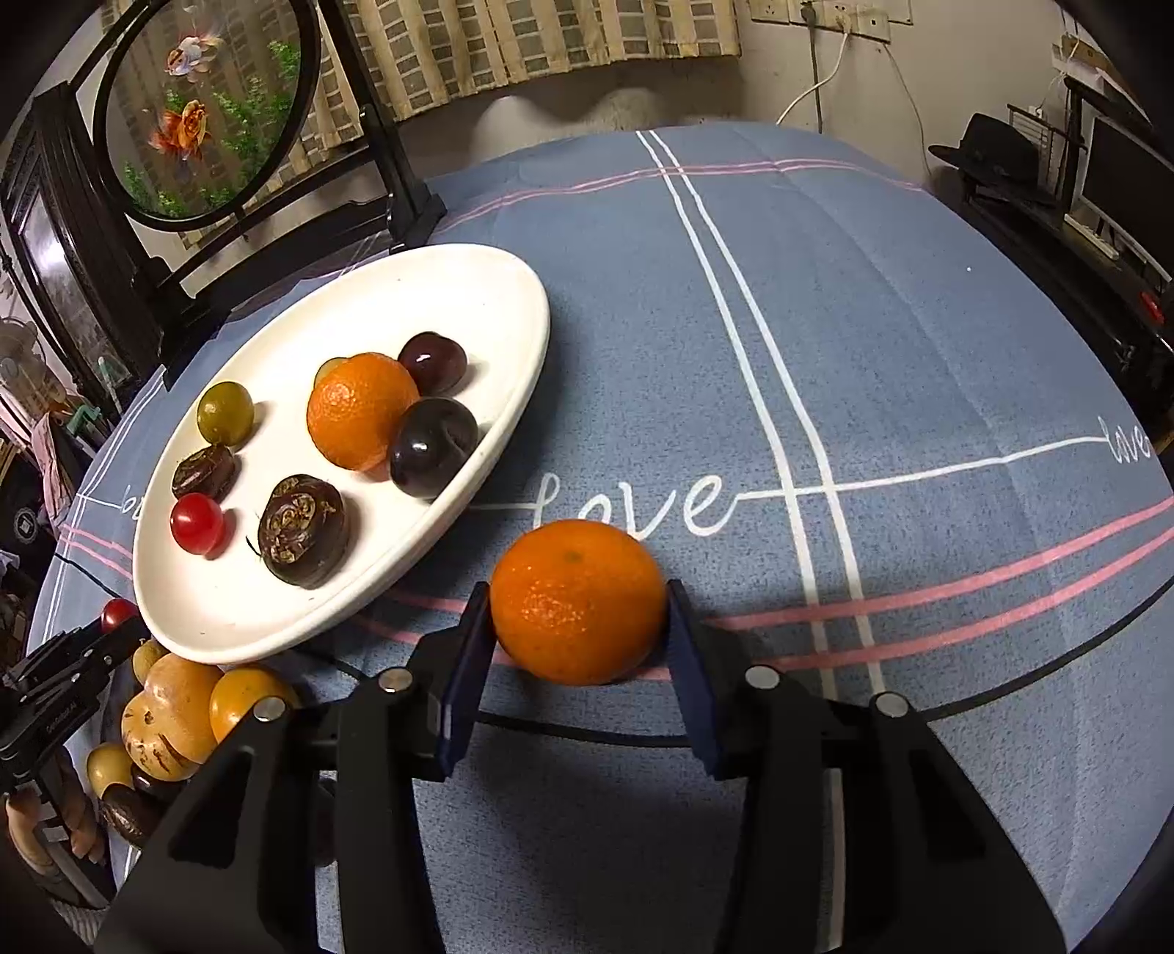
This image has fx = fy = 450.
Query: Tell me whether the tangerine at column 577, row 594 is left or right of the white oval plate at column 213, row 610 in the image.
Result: right
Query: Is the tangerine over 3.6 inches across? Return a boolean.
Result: false
